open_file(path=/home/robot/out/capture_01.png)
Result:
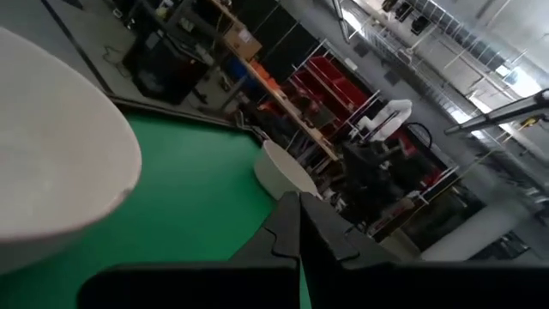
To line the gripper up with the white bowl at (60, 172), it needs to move 19 centimetres left.
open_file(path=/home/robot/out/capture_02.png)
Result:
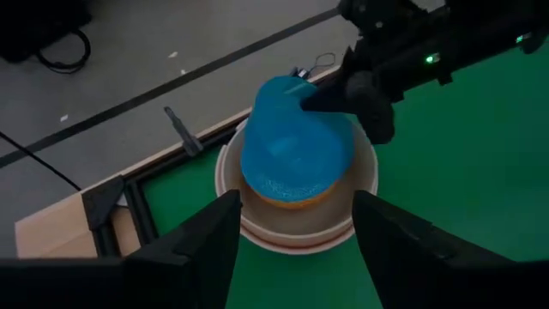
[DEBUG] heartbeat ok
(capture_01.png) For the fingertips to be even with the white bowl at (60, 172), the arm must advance 11 centimetres.
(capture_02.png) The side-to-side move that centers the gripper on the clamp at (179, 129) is 16 centimetres left.
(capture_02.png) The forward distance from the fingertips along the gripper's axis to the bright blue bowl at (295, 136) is 19 centimetres.
